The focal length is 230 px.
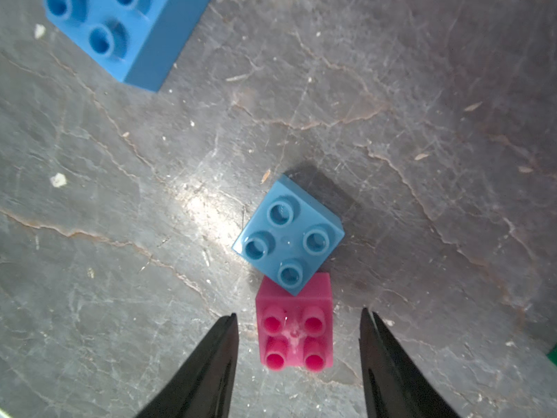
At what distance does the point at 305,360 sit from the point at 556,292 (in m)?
0.118

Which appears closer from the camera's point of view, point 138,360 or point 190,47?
point 190,47

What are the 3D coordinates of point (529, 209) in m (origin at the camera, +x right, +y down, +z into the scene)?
(0.107, 0.000, 0.092)

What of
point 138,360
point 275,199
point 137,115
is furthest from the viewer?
point 138,360

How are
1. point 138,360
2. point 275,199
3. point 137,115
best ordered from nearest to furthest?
point 275,199, point 137,115, point 138,360

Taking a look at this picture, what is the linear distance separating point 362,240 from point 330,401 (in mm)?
90

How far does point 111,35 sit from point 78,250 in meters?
0.100

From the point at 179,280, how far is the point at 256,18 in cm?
11.7

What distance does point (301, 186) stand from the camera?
0.342 ft

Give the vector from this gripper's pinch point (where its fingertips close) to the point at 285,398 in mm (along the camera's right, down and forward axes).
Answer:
(-3, 51, 38)

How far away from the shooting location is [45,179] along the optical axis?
0.121m

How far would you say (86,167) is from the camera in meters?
0.117

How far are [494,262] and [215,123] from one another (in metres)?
0.137

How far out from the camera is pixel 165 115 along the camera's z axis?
0.106 metres

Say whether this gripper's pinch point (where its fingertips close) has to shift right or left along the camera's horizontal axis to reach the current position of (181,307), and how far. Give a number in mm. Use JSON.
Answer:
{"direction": "left", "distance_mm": 58}

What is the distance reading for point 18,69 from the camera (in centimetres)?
11.0

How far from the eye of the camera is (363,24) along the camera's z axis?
8.6 cm

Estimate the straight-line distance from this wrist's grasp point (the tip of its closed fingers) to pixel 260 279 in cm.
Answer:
3.1

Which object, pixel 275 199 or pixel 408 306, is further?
pixel 408 306

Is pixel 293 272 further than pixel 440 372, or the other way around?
pixel 440 372

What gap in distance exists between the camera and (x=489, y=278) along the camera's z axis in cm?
10.1

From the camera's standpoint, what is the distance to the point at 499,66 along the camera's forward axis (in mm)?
82

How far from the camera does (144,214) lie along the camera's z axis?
0.389ft

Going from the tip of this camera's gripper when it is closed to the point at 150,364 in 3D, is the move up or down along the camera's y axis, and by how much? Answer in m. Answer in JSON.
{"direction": "down", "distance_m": 0.034}

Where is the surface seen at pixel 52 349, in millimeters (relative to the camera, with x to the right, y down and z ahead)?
(-130, 75, 147)

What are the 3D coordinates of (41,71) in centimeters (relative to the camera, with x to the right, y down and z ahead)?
(-10.4, -5.6, 10.9)
